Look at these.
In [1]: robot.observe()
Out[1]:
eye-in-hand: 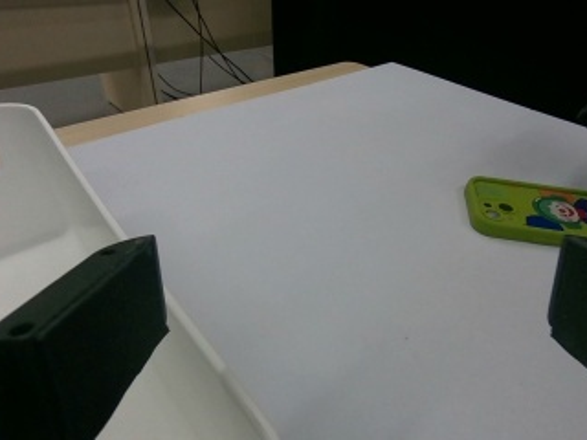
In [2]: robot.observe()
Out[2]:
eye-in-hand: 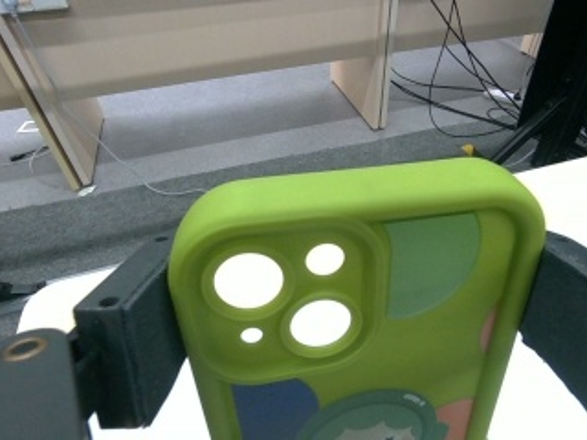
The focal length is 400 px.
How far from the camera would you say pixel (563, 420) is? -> 0.21 metres
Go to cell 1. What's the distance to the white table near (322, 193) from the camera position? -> 0.36 metres
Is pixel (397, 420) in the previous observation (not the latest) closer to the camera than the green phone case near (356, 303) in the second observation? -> no
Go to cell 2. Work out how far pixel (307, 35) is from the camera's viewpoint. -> 1.42 metres
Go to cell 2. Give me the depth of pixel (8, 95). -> 1.30 metres
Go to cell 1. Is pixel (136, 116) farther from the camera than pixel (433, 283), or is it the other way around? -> pixel (136, 116)
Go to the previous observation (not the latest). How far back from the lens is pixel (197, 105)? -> 0.55 metres
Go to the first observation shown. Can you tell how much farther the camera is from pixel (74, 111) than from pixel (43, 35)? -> 0.66 metres
